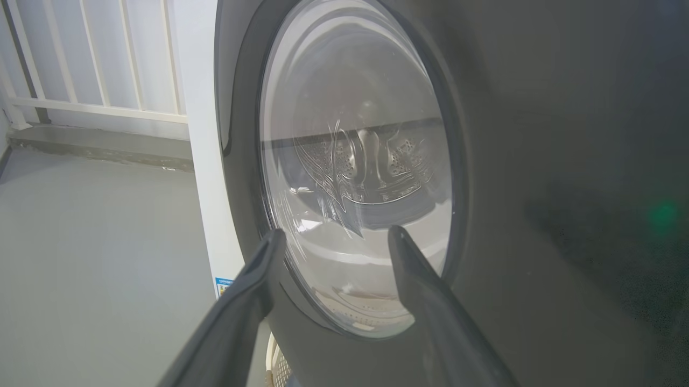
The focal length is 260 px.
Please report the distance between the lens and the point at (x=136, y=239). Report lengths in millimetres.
Looks like 789mm.
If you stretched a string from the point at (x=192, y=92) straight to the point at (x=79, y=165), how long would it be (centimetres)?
About 116.2cm.
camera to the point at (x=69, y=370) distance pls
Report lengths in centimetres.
About 45.5cm.
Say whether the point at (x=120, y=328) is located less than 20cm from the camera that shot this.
No.
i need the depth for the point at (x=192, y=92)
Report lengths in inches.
About 14.9in.
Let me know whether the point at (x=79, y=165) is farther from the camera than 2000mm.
No.
